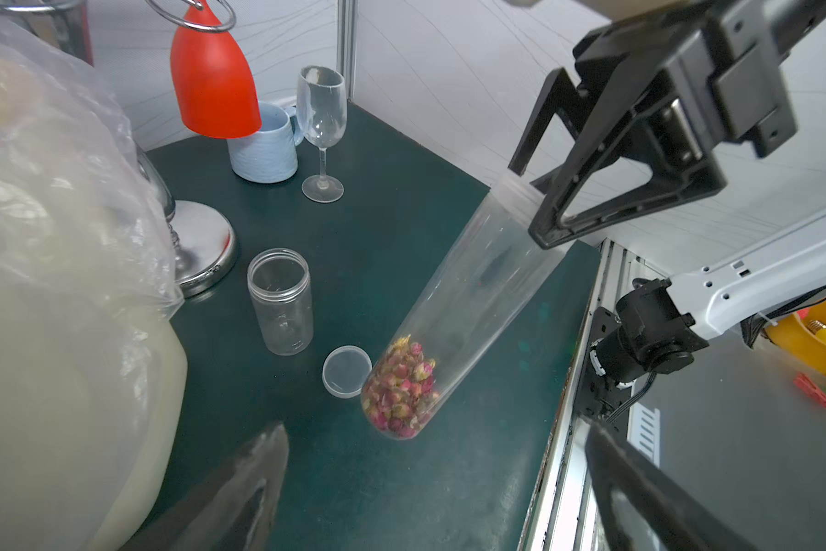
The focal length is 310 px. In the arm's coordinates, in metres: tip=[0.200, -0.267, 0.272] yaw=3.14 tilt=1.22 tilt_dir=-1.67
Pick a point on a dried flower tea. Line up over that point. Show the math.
Dried flower tea: pixel (403, 391)
Where the gripper would land: (366, 524)
Offset right in the picture ≈ 0.004 m
Offset up in the picture ≈ 0.057 m
Picture right, in the arm's axes = (cos(yaw), sin(yaw)) = (cos(3.14), sin(3.14)) = (-1.000, 0.002)
Picture up, in the arm's axes = (-sin(yaw), cos(yaw)) = (-0.002, -1.000)
Move = offset right × picture right + offset up × picture up = 0.004 × (-1.000, 0.002) + 0.057 × (-0.002, -1.000) = (-0.004, -0.057) m
Target = tip + move = (0.200, -0.267) + (-0.004, -0.057) = (0.196, -0.324) m
Length of the move = √((-0.004)² + (-0.057)²) = 0.057 m
Lined up already (within 0.02 m)? 0.057 ≥ 0.02, so no
